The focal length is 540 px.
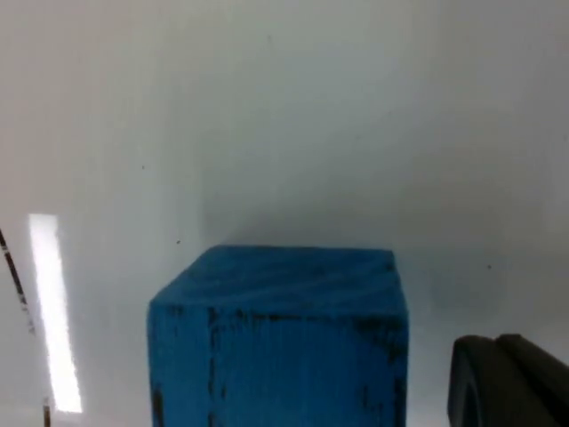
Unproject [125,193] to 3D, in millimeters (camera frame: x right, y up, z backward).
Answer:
(-44, 10, -151)

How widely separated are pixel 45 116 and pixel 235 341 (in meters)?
0.092

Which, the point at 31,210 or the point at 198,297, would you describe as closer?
the point at 198,297

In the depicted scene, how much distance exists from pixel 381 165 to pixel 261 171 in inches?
1.23

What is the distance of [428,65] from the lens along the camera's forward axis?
0.433 ft

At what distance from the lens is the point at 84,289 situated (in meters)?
0.159

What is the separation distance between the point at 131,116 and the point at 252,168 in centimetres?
3.6

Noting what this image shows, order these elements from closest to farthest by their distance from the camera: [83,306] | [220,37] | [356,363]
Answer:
1. [356,363]
2. [220,37]
3. [83,306]

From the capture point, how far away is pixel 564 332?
13.9 centimetres

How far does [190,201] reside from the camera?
0.149 m

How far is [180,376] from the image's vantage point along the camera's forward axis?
0.103 metres

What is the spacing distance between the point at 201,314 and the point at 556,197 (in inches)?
3.60

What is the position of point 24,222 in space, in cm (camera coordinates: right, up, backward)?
(-7.5, 0.2, -15.8)

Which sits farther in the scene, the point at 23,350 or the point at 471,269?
the point at 23,350

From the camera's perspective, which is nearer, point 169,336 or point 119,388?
point 169,336

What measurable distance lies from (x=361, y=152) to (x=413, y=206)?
19 mm

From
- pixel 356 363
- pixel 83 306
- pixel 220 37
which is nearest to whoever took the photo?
pixel 356 363

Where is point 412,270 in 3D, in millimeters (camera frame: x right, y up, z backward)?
(34, -11, -142)

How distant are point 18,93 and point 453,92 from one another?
0.116 metres

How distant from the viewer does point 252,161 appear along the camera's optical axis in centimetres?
14.4

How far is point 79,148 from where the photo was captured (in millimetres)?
151

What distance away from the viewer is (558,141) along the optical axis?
131 millimetres

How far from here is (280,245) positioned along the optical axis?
147 mm
